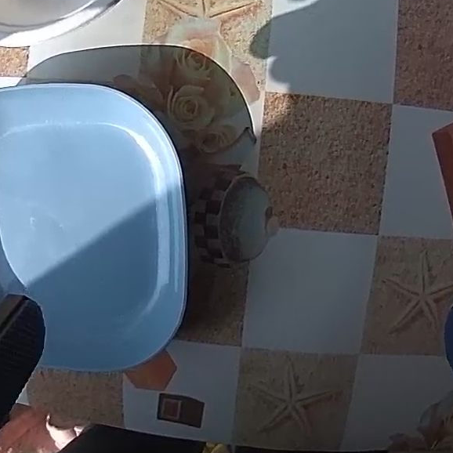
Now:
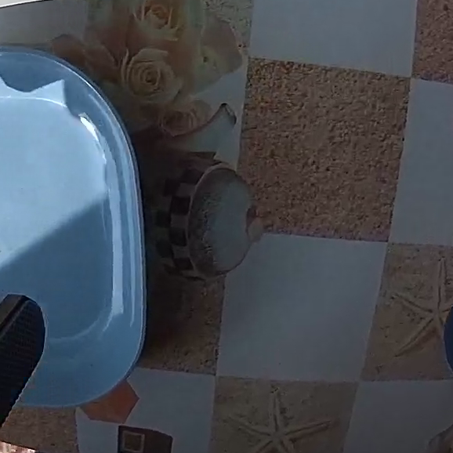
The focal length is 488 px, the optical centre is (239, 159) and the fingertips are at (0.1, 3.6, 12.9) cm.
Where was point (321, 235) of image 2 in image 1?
[324, 229]
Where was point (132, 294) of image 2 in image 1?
[176, 278]
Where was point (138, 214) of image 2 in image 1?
[182, 214]
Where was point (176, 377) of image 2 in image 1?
[208, 349]
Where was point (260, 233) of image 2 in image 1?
[276, 228]
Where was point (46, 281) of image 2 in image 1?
[102, 270]
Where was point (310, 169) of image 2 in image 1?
[314, 178]
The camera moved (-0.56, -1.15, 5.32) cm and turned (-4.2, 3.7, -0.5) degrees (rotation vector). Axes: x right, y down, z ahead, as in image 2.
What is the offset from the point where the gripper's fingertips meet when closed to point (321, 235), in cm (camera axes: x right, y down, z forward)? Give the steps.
Same point in image 1: (324, 229)
Lens distortion: small
Without the rotation = (324, 229) rotated by (4.2, -3.7, 0.5) degrees = (291, 193)
Parallax in y = 193 - 235 = -42 px
Pixels from centre = 193 - 159 = 34 px
Depth = (focal length * move down - pixels from centre * move ahead) / parallax = (488 * (-1.15) - 34 * 5.32) / (-42) = (-561.2 - 180.88) / (-42) = -742.08 / (-42) = 17.7 cm
Right of the camera = (x - centre x) * depth / focal length = (321 - 239) * 17.7 / 488 = 3.0 cm
Down from the camera = (y - centre y) * depth / focal length = (235 - 159) * 17.7 / 488 = 2.8 cm
From the fingertips = (right, down, depth) - fingertips = (3.0, 2.8, 17.7) - (0.1, 3.6, 12.9) = (2.9, -0.8, 4.8) cm
Is that point where the fingertips would close? no
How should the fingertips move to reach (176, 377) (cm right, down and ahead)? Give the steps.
Same point in image 1: (208, 349)
Lens distortion: noticeable, but triangulation still works here
Without the rotation = (208, 349) rotated by (4.2, -3.7, 0.5) degrees = (176, 309)
Parallax in y = 309 - 377 = -68 px
Pixels from centre = 309 - 159 = 150 px
Depth = (focal length * move down - pixels from centre * move ahead) / parallax = (488 * (-1.15) - 150 * 5.32) / (-68) = (-561.2 - 798) / (-68) = -1359.2 / (-68) = 20.0 cm
Right of the camera: about -2.8 cm
Down from the camera: about 9.7 cm
From the fingertips = (right, down, depth) - fingertips = (-2.8, 9.7, 20.0) - (0.1, 3.6, 12.9) = (-2.9, 6.1, 7.1) cm
Is that point where the fingertips would close? no
